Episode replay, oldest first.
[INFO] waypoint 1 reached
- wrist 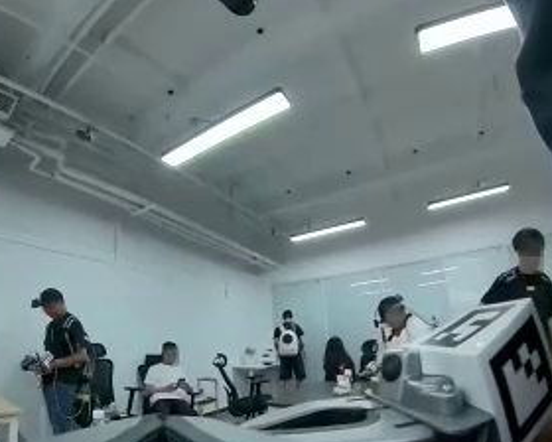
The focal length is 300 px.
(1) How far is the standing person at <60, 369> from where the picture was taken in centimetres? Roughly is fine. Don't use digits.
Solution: one hundred sixty-seven centimetres
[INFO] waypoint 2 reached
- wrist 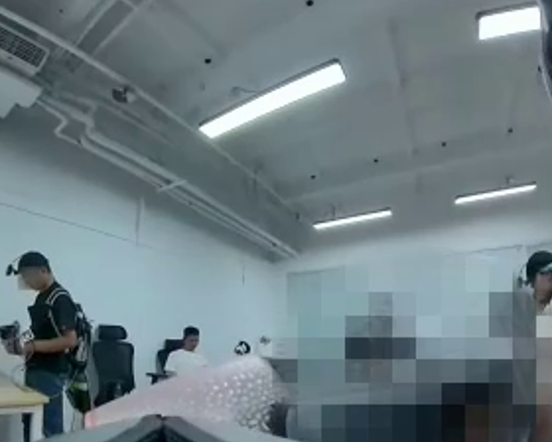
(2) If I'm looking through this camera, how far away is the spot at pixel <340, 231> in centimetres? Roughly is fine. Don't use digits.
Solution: six hundred two centimetres
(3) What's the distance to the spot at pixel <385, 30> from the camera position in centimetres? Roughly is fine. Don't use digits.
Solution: two hundred sixty-nine centimetres
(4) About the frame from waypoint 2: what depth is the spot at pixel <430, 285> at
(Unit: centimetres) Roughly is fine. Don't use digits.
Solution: four hundred ninety-four centimetres
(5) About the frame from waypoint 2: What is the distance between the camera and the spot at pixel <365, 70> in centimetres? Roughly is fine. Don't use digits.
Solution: three hundred fourteen centimetres
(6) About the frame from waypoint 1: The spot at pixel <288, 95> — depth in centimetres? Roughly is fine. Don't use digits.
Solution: three hundred twenty-six centimetres
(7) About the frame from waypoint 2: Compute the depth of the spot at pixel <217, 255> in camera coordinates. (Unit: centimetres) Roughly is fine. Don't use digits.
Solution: four hundred forty centimetres
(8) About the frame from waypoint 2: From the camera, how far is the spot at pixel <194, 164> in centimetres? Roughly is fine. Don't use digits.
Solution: three hundred eighty-seven centimetres
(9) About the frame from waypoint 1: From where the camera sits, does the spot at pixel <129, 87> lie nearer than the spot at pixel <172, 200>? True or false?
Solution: true
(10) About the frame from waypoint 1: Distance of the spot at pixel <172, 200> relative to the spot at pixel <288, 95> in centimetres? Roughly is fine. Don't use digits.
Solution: one hundred ninety-seven centimetres
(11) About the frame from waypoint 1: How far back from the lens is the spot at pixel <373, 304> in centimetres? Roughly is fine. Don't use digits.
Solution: five hundred twenty centimetres
